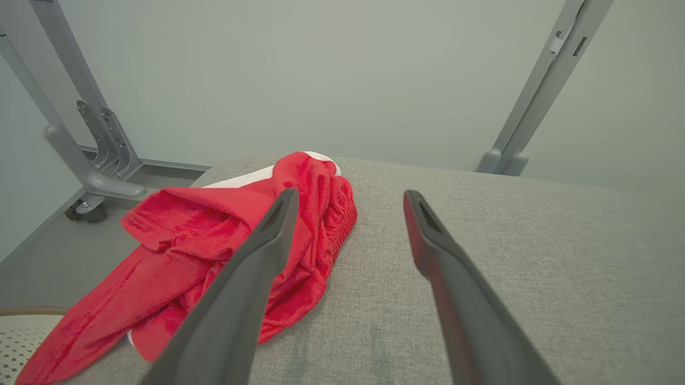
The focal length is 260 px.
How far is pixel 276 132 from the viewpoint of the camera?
2.182ft

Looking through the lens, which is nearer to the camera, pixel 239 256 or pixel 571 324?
pixel 239 256

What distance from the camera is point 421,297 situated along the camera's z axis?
203 mm

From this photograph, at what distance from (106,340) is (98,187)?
685 millimetres

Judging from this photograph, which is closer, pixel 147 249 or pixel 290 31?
pixel 147 249

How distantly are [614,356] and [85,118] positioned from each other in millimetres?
1036

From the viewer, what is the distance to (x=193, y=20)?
512 mm

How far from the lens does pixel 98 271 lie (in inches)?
23.04

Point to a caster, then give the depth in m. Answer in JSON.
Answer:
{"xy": [95, 214], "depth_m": 0.675}

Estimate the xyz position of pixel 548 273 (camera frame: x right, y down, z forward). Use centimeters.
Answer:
(18.1, 8.0, 22.4)

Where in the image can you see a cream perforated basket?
(22, 337)

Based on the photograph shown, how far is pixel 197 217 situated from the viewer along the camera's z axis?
0.647ft

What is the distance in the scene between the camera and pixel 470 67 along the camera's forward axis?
1.674ft

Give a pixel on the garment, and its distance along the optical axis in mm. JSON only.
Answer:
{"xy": [214, 251], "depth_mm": 161}

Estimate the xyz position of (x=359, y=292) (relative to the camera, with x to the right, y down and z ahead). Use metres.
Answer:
(0.014, 0.086, 0.205)

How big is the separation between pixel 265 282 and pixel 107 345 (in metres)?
0.184

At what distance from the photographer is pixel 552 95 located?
0.530 meters

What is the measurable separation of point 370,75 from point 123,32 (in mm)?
540

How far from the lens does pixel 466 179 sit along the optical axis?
1.071 ft
